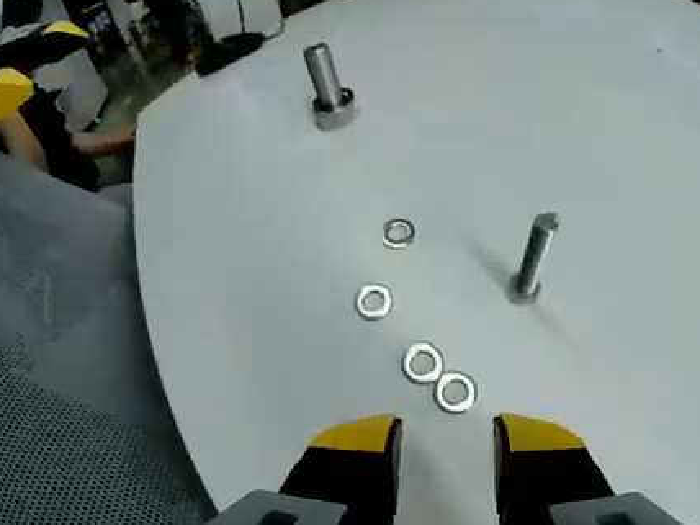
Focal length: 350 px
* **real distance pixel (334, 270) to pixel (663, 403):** 18.3 centimetres.
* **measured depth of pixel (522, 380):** 13.1 centimetres.
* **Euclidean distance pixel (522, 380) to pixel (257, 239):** 17.4 centimetres.
